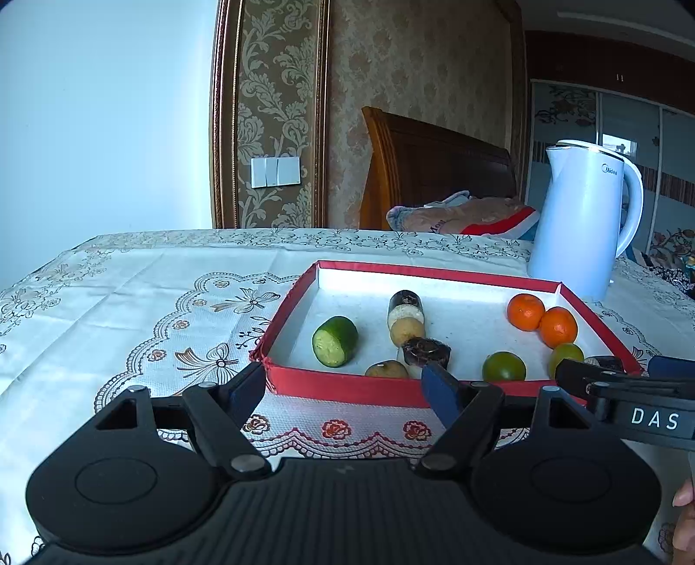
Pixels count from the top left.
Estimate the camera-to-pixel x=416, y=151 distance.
approx. 1339 millimetres
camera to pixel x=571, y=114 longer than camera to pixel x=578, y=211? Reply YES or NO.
YES
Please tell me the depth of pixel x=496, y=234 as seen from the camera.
approx. 1272 millimetres
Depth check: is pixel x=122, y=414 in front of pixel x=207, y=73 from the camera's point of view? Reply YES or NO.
YES
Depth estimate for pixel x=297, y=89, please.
approx. 895 millimetres
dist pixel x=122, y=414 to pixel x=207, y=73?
approx. 932 millimetres
